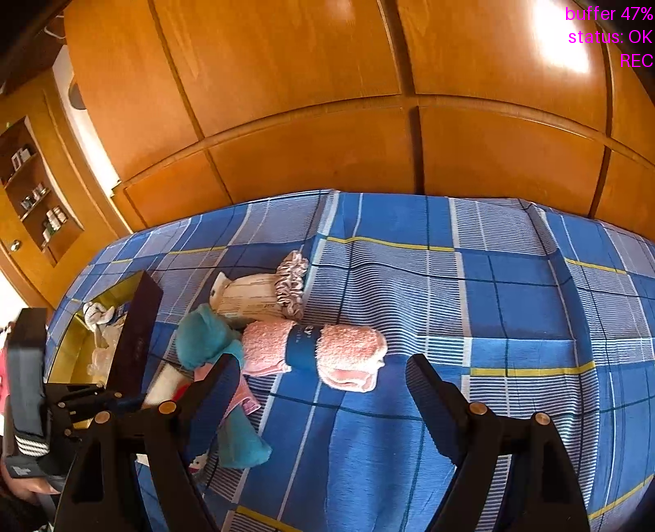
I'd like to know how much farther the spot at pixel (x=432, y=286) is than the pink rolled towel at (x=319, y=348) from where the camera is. The distance from the camera to the spot at pixel (x=432, y=286) minus the distance to the pink rolled towel at (x=319, y=348) comes out to 5.9 centimetres.
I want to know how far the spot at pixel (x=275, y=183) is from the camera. The scene depth at the spot at pixel (x=275, y=183) is 43.4 centimetres.
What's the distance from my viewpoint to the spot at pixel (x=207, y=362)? The spot at pixel (x=207, y=362) lies at roughly 18.8 centimetres from the camera.
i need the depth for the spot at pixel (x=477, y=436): The spot at pixel (x=477, y=436) lies at roughly 5.5 centimetres from the camera.
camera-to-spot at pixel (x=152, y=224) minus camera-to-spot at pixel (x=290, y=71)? The range offset of the spot at pixel (x=152, y=224) beyond the spot at pixel (x=290, y=71) is 34.9 centimetres.
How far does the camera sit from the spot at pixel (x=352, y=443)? The spot at pixel (x=352, y=443) has a depth from the camera of 15.8 centimetres.
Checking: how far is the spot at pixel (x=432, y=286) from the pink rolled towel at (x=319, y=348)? A straight line from the spot at pixel (x=432, y=286) to the pink rolled towel at (x=319, y=348) would be 13.6 centimetres long.
